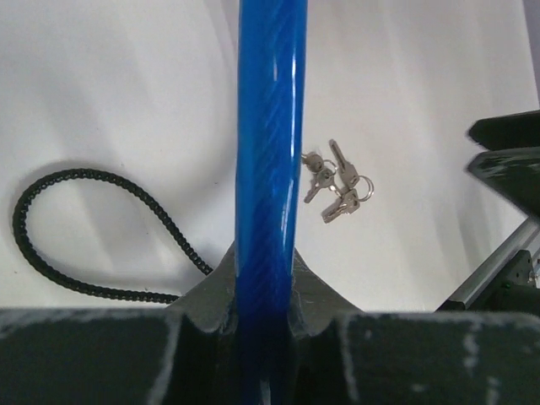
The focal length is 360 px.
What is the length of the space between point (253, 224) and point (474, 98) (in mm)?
454

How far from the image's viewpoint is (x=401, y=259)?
1.115 feet

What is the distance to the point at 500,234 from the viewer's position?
46.4cm

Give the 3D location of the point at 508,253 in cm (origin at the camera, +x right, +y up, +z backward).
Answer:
(31.1, -6.7, -46.9)

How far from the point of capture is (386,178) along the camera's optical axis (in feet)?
1.08

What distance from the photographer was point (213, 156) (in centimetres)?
22.9

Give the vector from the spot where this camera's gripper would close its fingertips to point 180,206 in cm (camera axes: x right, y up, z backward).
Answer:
(-5.1, 1.6, -6.6)

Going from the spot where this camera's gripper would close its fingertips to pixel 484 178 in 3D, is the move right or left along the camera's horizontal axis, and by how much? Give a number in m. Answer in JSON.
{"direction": "right", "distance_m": 0.116}

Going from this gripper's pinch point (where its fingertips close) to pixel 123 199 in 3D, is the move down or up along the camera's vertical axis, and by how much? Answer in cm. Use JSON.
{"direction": "up", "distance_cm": 2.0}

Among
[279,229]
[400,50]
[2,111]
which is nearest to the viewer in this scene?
[279,229]

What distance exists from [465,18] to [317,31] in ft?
0.83

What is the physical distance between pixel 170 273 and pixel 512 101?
51.7cm

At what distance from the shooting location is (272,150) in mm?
72

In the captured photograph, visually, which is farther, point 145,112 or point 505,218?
point 505,218

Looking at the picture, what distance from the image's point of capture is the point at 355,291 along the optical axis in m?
0.30

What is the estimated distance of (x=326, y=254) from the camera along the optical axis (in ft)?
0.93

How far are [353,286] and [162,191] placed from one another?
0.18 metres

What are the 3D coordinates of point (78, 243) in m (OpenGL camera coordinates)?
(-0.098, -0.021, -0.184)

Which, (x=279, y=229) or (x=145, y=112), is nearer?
(x=279, y=229)

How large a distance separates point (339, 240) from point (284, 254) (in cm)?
22.1

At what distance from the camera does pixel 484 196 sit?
43.9 cm

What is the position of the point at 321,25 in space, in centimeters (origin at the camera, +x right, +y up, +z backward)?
(4.0, 14.0, -28.6)

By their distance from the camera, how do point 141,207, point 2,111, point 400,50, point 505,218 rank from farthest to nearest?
point 505,218 > point 400,50 > point 141,207 > point 2,111

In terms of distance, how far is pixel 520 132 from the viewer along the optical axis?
226 mm

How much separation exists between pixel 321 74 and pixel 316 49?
2.0cm

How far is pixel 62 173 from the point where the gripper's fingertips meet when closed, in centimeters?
10.9

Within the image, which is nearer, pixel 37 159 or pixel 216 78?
pixel 37 159
